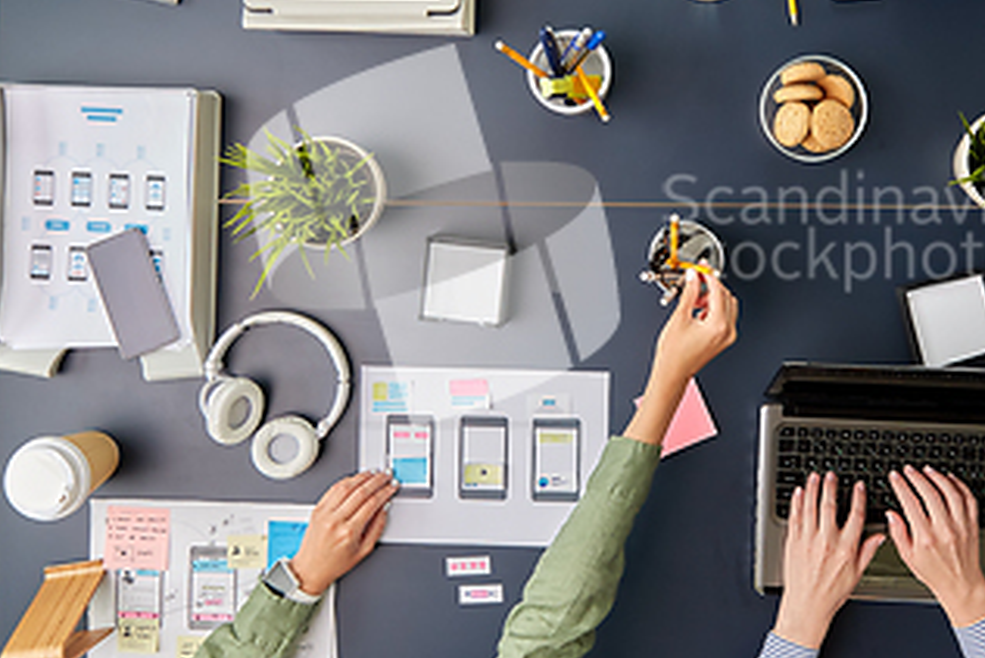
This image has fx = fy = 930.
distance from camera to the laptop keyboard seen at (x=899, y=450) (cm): 104
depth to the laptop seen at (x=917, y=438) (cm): 104
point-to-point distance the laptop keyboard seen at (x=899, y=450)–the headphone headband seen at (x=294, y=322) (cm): 71
